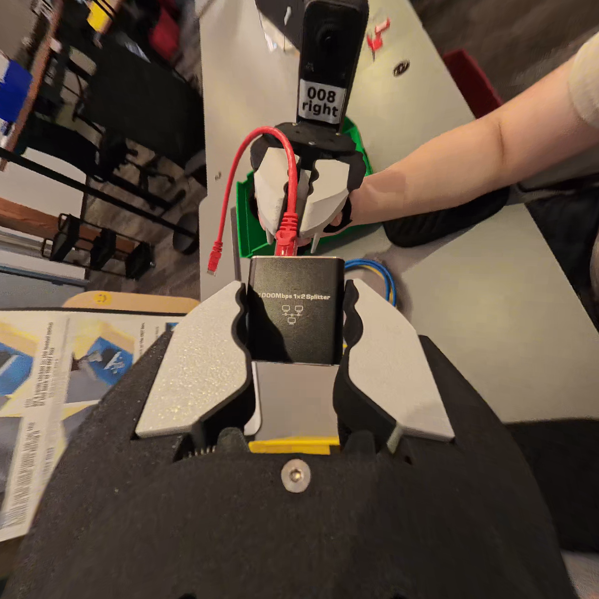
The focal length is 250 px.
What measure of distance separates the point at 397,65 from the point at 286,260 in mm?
672

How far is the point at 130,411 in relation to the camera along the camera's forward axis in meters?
0.064

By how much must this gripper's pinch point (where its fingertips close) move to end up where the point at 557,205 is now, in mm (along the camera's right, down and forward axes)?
(460, -159, 304)

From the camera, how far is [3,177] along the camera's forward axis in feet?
11.912

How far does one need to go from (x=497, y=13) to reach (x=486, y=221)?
1.529 meters

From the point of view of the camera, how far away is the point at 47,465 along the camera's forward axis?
1.075 ft

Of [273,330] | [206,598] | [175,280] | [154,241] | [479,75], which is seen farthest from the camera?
[154,241]

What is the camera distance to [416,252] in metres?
0.440

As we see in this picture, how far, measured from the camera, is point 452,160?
0.317 m

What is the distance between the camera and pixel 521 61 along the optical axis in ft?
3.471

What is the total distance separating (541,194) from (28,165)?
223.0cm

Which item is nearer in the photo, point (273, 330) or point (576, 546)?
point (273, 330)

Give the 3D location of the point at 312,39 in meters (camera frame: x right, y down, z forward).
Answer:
(0.009, -0.185, 0.179)

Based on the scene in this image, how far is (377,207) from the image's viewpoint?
33.1 cm

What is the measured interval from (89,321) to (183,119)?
132.7 cm

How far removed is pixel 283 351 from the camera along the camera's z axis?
0.419ft

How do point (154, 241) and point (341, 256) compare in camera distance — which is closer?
point (341, 256)

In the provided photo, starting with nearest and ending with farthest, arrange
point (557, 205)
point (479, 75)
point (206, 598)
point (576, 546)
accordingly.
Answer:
point (206, 598), point (576, 546), point (557, 205), point (479, 75)

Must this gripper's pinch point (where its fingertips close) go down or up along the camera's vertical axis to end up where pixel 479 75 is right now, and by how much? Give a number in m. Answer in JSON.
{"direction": "up", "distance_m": 0.802}

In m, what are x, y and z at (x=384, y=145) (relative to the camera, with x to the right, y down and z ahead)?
(0.176, -0.318, 0.520)

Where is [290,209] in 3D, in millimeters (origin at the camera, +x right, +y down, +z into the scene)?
(-5, -55, 153)

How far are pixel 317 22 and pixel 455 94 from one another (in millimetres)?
436

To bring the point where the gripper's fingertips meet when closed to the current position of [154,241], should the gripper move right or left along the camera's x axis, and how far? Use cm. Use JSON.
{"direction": "left", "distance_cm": 152.2}

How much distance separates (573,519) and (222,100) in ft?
4.665

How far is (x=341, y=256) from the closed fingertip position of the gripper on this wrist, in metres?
0.399

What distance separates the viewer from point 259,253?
1.775 ft
